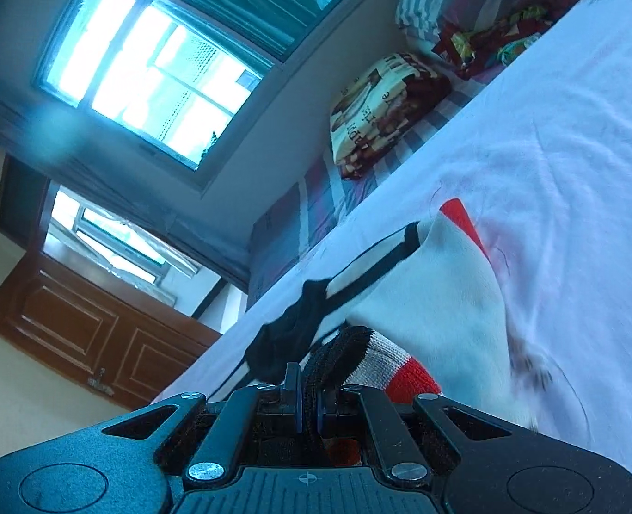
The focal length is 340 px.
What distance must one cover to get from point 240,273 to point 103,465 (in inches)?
79.28

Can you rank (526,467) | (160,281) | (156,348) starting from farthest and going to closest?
1. (160,281)
2. (156,348)
3. (526,467)

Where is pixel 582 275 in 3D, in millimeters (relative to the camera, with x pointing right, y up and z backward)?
(158, -6, -159)

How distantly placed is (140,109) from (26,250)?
1.461 meters

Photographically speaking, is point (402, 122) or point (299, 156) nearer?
point (402, 122)

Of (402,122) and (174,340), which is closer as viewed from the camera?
(402,122)

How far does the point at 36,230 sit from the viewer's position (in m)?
1.931

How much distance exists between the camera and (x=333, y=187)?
137.4 cm

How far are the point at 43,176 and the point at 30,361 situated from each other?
1234mm

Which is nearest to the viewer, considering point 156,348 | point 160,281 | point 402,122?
point 402,122

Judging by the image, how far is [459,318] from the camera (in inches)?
8.32

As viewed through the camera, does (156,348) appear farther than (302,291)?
Yes

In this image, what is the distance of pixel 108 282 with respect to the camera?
2362 mm

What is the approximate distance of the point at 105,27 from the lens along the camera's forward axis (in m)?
1.407

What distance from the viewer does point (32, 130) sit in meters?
1.413

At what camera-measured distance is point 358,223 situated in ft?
1.375

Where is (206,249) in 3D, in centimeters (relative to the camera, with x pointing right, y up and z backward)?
(-64.0, 5.3, -195.0)

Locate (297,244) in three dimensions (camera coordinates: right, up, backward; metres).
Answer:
(-0.072, 0.050, -1.371)

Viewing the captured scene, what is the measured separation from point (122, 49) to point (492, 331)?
2.164 meters

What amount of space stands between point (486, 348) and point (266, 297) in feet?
1.282

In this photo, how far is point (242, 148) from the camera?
179.1 cm

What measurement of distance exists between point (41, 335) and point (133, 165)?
1306 mm

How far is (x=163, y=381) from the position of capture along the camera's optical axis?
7.191ft
